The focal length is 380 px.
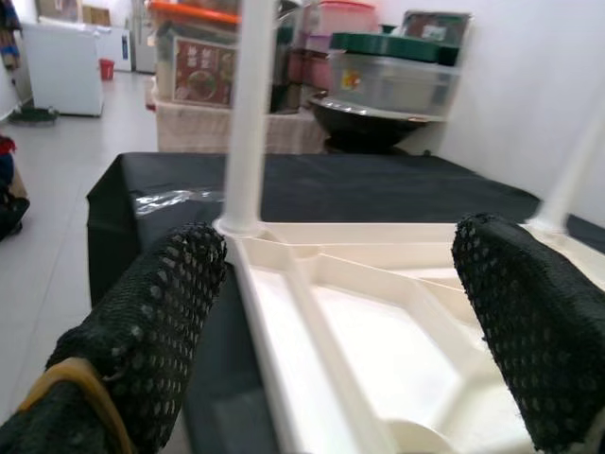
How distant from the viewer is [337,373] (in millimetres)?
245

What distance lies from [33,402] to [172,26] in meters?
1.234

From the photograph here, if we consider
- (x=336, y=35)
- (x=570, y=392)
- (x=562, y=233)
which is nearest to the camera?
(x=570, y=392)

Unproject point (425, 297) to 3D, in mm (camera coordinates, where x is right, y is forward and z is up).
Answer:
(115, 357, -70)

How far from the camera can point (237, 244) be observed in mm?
361

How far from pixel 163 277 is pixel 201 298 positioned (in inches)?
0.61

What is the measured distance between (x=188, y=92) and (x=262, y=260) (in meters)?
0.977

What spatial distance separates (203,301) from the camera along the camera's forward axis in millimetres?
87

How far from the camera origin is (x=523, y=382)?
71 millimetres

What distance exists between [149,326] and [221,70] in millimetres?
1228

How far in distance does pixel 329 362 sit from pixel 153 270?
0.203 meters

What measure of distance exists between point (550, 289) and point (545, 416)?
22 mm

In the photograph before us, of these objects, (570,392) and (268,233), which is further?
(268,233)

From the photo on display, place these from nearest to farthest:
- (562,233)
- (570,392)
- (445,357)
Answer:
(570,392) → (445,357) → (562,233)

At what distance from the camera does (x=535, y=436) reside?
0.069m

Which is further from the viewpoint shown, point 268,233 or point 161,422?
point 268,233

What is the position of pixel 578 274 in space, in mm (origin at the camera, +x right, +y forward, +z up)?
(49, 68, -9)

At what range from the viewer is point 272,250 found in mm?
356

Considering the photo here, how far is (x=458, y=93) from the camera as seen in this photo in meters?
1.033

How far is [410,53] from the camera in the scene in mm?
962

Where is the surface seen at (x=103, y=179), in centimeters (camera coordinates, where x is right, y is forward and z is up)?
(-36.1, 69.3, 7.9)

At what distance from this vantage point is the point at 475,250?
89 millimetres

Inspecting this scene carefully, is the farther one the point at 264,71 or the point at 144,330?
the point at 264,71
